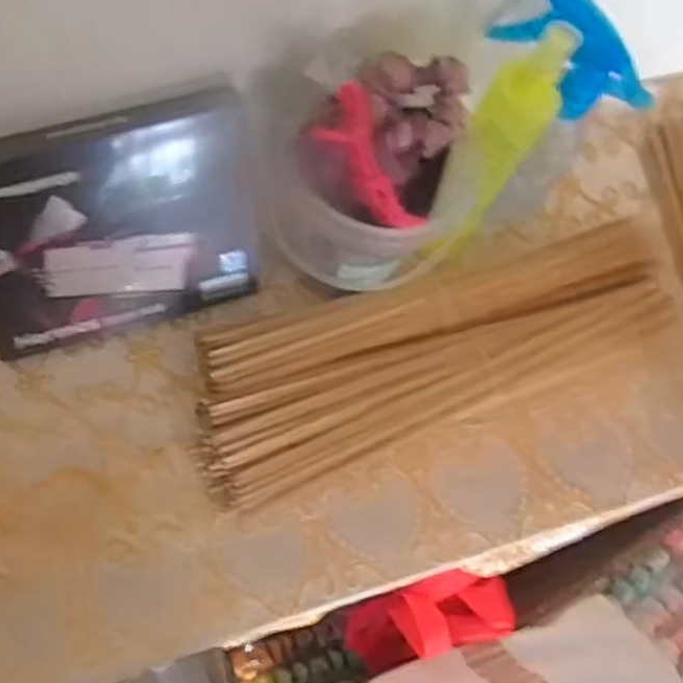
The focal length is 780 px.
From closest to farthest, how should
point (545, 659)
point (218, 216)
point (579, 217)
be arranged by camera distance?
point (218, 216), point (579, 217), point (545, 659)

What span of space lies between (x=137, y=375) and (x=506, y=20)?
13.35 inches

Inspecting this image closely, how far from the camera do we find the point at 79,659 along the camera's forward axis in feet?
1.533

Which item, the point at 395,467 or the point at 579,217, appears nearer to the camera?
the point at 395,467

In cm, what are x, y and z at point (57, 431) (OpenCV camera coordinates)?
(-20.0, 6.3, 51.8)

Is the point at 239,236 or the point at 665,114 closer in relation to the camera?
the point at 239,236

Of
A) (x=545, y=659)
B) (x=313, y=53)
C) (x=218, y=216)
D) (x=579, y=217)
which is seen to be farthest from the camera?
(x=545, y=659)

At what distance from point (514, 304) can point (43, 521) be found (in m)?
0.363

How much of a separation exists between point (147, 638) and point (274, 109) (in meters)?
0.345

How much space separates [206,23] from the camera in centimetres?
44.4

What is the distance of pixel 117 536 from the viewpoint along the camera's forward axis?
49.9cm

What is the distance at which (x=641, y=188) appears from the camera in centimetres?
68.3

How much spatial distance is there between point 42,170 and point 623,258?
1.434ft

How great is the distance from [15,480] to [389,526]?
25.9cm

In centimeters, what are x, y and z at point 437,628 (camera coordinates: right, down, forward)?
(7.6, 24.4, 68.1)

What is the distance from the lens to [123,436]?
1.706 ft

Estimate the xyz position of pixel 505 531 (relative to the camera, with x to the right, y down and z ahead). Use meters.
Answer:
(0.105, 0.129, 0.550)

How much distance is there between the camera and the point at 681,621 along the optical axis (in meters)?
0.851

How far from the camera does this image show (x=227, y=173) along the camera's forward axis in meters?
0.505

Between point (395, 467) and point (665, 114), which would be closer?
point (395, 467)

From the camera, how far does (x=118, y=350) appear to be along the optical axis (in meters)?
0.544

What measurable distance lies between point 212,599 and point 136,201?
0.863ft

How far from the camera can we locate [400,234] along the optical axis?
19.32 inches
